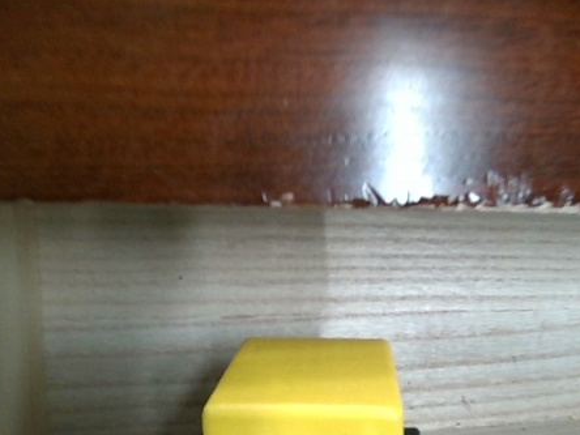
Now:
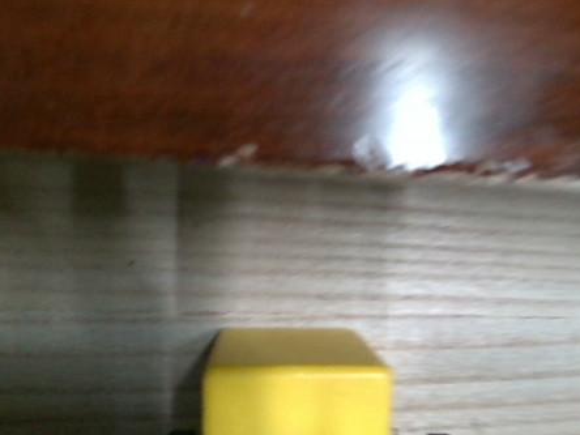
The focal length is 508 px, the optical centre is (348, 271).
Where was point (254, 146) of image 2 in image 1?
[292, 194]
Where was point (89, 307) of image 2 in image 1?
[147, 315]
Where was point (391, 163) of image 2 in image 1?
[386, 200]
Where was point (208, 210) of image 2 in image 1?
[240, 234]
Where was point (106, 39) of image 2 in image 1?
[195, 128]
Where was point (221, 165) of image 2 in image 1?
[271, 207]
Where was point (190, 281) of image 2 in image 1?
[227, 291]
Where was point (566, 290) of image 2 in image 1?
[534, 287]
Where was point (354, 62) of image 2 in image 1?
[358, 133]
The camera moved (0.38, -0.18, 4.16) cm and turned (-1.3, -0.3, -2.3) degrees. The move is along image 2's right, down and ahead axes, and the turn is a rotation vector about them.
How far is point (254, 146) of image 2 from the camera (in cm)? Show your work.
Same point in image 1: (292, 194)
Lens distortion: small
Corrected for the turn = (292, 194) rotated by (1.3, 0.3, 2.3) degrees = (298, 180)
Parallax in x = 298 - 254 = 44 px
Pixels from centre = 298 - 348 = -50 px
Depth = (focal length * move right - pixels from centre * move ahead) / parallax = (508 * 0.38 - (-50) * 4.16) / 44 = (193.04 - (-208)) / 44 = 401.04 / 44 = 9.1 cm
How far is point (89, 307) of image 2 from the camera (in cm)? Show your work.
Same point in image 1: (147, 315)
Lens distortion: small
Corrected for the turn = (147, 315) rotated by (1.3, 0.3, 2.3) degrees = (149, 295)
Parallax in x = 149 - 89 = 60 px
Pixels from centre = 149 - 348 = -199 px
Depth = (focal length * move right - pixels from centre * move ahead) / parallax = (508 * 0.38 - (-199) * 4.16) / 60 = (193.04 - (-827.84)) / 60 = 1020.88 / 60 = 17.0 cm
